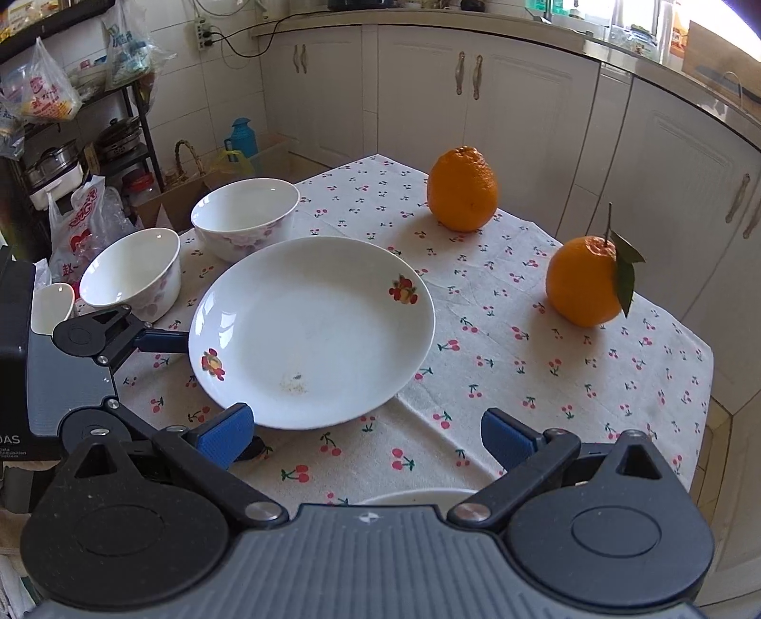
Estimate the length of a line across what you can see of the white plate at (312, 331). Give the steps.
Real size ≈ 18.1 cm
Edges: (189, 360), (433, 305)
Size in pixels = √((433 − 189)² + (360 − 305)²) = 250 px
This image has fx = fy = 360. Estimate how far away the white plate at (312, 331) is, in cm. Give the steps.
Distance from the camera = focal length × real size ÷ size in pixels = 360 × 18.1 ÷ 250 = 26.1 cm
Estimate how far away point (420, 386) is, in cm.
25.3
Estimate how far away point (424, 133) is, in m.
1.067
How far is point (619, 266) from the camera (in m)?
0.230
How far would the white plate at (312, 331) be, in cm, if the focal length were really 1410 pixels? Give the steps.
Distance from the camera = focal length × real size ÷ size in pixels = 1410 × 18.1 ÷ 250 = 102.1 cm
